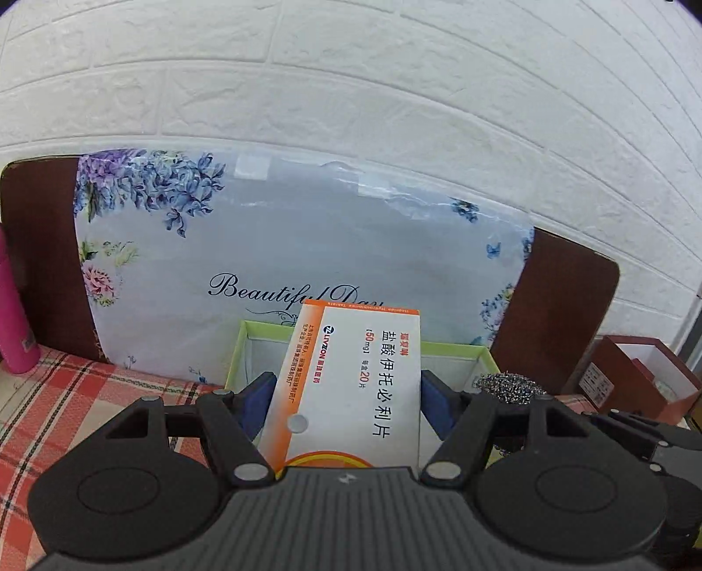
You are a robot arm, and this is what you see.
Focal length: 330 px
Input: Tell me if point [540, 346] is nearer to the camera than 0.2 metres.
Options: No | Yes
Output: No
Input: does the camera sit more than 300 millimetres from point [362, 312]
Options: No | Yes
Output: No
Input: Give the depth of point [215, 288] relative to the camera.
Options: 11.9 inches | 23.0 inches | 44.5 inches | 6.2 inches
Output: 11.9 inches
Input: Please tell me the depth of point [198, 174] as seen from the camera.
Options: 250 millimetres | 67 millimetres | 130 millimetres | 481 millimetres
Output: 250 millimetres
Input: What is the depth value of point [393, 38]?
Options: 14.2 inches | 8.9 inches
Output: 8.9 inches
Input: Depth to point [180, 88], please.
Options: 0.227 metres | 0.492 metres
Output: 0.227 metres
